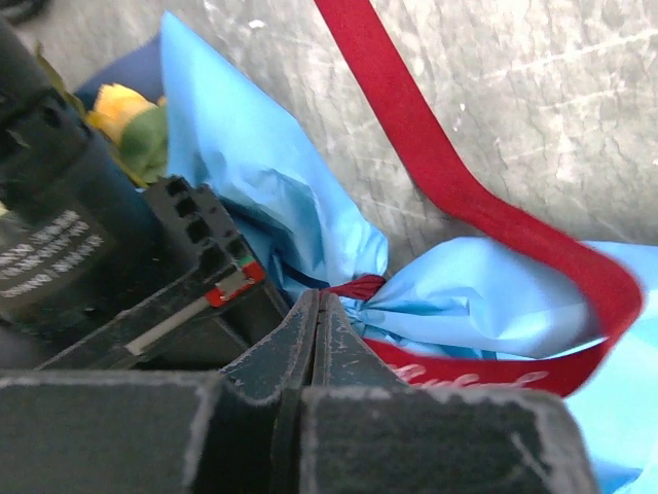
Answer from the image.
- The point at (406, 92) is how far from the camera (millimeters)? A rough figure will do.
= 229
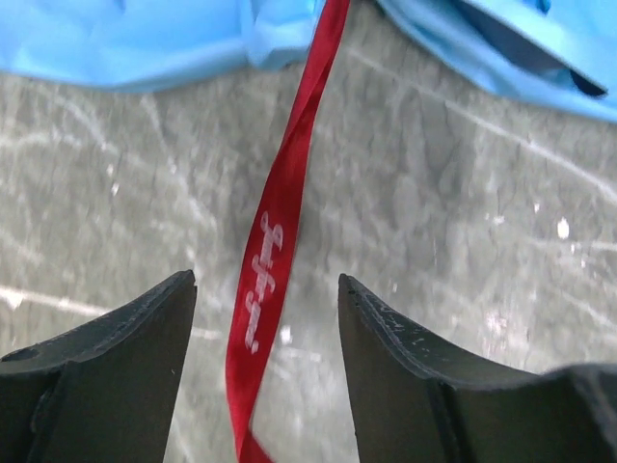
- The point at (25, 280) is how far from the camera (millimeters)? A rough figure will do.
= 230
